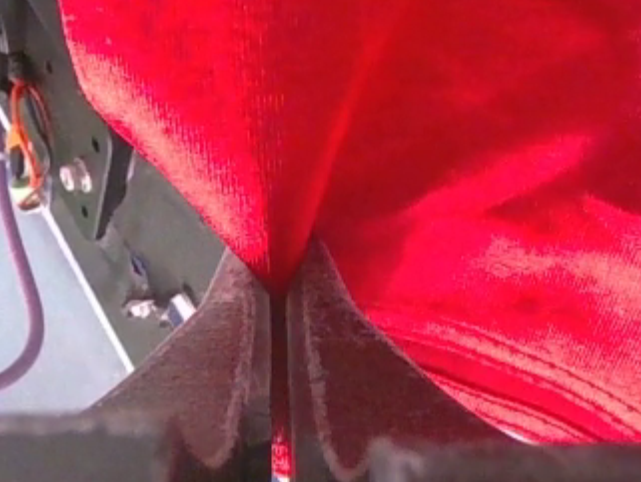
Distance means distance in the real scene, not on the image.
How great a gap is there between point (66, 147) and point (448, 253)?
21.6cm

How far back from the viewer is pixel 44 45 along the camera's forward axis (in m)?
0.316

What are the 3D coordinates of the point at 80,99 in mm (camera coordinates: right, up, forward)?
(-87, 51, 305)

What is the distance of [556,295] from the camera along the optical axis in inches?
6.00

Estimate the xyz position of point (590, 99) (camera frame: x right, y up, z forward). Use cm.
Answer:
(4.1, 2.2, 13.0)

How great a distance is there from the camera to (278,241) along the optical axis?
0.125 metres

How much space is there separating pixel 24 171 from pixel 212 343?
11.92 inches

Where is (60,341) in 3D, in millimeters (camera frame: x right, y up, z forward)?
(-133, -50, 442)

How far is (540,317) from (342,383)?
0.261ft

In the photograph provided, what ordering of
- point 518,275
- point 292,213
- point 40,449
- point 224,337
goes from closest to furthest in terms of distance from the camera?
1. point 40,449
2. point 224,337
3. point 292,213
4. point 518,275

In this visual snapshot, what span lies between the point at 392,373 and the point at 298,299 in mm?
25

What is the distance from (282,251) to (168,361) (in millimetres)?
40

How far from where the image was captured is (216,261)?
0.280m

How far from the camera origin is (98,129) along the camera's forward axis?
299 mm

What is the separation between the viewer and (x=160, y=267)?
0.313m

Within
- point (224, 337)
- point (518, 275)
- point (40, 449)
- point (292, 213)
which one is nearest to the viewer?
point (40, 449)

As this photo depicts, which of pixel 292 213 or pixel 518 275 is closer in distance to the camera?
pixel 292 213

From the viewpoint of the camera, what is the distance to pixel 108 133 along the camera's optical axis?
0.961 feet

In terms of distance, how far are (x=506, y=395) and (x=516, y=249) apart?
0.097 ft

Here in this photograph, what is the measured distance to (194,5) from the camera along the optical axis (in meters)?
0.102

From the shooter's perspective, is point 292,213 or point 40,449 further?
point 292,213

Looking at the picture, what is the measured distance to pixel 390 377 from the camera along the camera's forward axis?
0.288 feet

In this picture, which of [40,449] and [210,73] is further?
[210,73]
